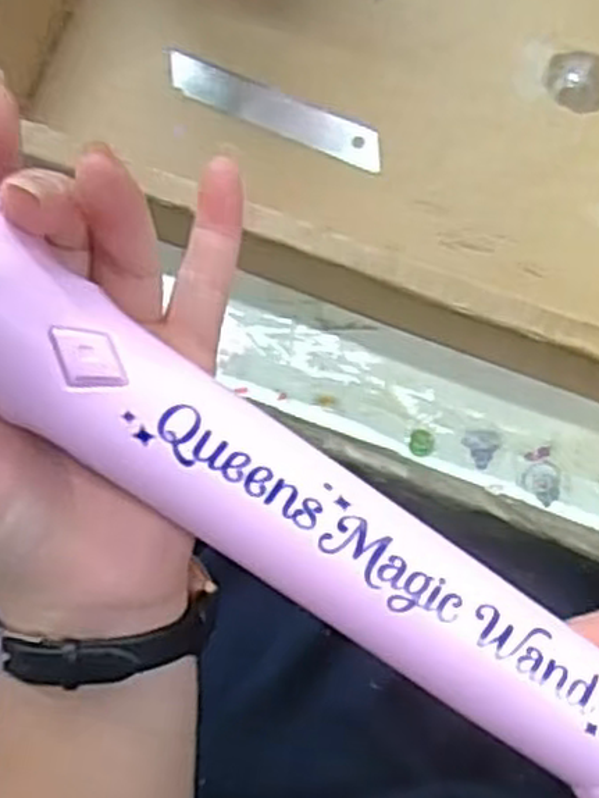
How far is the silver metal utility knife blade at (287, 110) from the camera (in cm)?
39.6
